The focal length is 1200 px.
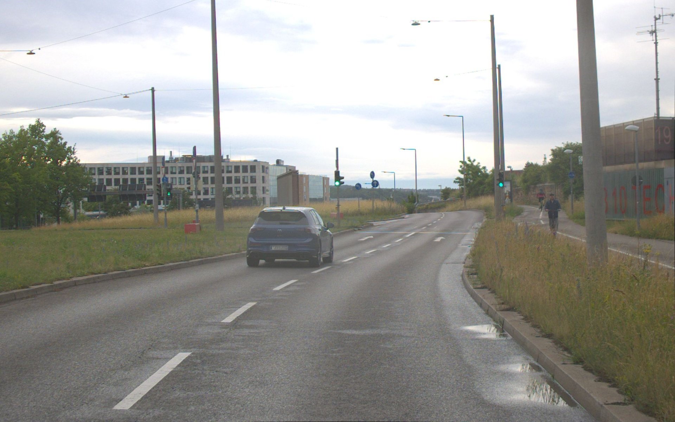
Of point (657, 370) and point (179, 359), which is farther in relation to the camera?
point (179, 359)

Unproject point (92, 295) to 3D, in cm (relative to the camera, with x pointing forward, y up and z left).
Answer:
(1784, -131, 360)

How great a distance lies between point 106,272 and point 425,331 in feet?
33.5

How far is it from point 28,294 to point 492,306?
6947mm

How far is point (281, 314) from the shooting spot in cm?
1485

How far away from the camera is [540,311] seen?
13466mm

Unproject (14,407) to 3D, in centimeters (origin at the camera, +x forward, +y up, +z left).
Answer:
(843, -139, 224)

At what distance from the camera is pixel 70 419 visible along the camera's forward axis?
7.97 m

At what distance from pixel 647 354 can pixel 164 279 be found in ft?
44.1

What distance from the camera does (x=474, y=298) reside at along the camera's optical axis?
694 inches

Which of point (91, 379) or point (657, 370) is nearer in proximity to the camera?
point (657, 370)

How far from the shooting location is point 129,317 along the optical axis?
569 inches

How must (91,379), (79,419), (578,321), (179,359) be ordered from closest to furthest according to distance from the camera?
(79,419), (91,379), (179,359), (578,321)

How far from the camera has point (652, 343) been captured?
8987mm

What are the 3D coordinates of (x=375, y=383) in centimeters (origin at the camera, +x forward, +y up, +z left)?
(947, -138, -32)

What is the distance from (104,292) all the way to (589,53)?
33.7 ft

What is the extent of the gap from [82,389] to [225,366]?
1580 mm

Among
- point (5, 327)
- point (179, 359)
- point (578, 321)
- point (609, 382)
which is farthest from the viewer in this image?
point (5, 327)

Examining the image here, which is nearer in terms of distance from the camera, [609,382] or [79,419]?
[79,419]

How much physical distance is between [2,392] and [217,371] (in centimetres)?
181

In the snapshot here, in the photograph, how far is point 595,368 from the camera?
31.5 ft

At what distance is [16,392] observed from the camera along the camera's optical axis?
893 cm

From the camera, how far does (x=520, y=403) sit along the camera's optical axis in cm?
877
